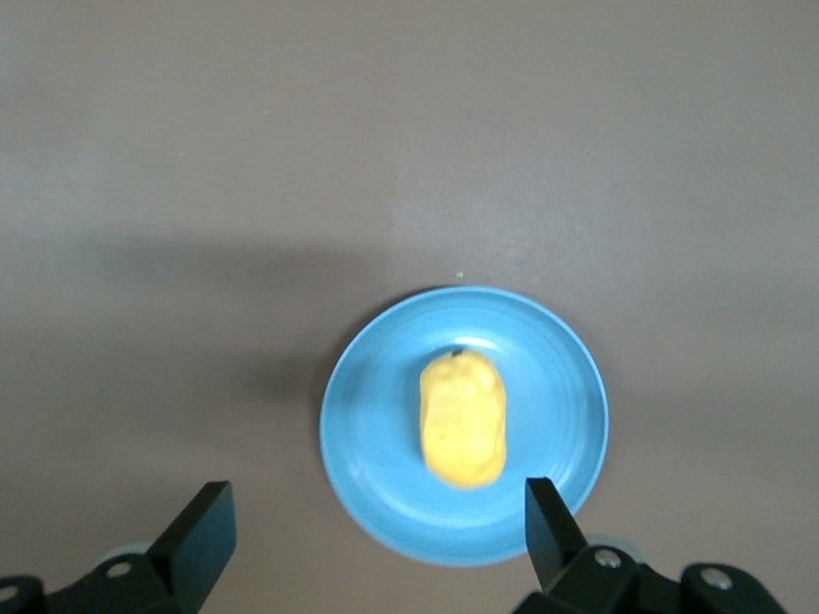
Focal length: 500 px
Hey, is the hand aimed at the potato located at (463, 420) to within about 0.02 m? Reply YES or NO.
NO.

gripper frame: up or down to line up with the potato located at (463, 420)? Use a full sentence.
For pointing at the potato located at (463, 420), the required vertical shift in the gripper's own frame is down.

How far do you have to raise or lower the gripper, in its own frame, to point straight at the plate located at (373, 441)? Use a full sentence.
For the arm to point straight at the plate located at (373, 441), its up/down shift in the gripper's frame is 5.4 cm down.

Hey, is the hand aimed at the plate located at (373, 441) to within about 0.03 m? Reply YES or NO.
NO.

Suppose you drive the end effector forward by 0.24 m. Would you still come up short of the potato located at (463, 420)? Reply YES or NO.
NO.

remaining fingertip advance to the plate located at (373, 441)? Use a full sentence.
For the fingertips to be even with the plate located at (373, 441), the arm must advance 17.6 cm.

